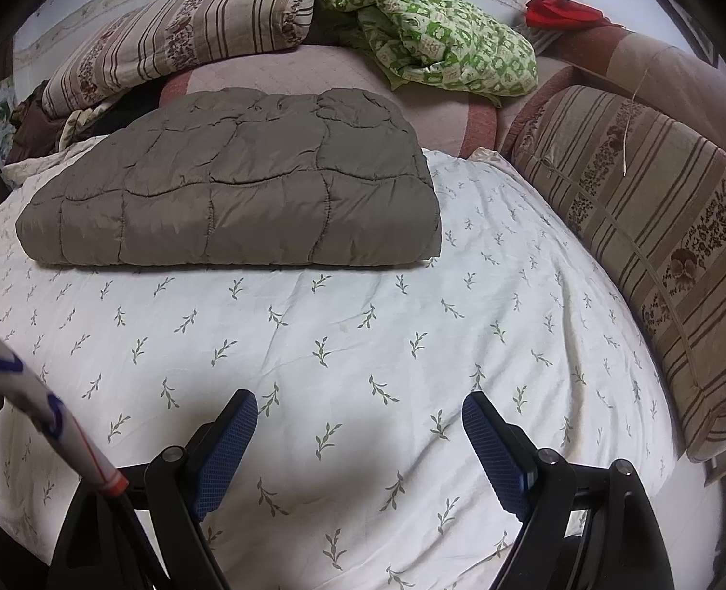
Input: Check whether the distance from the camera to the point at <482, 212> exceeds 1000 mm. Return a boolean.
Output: false
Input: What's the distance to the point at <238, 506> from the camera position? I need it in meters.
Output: Somewhere near 0.135 m.
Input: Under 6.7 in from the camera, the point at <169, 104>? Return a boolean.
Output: false
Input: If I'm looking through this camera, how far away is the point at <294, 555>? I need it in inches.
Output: I'd say 4.8 in.
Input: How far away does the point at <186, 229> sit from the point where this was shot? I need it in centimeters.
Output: Estimated at 21.7 cm.
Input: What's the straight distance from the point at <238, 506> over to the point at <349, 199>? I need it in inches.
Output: Looks like 9.5 in.
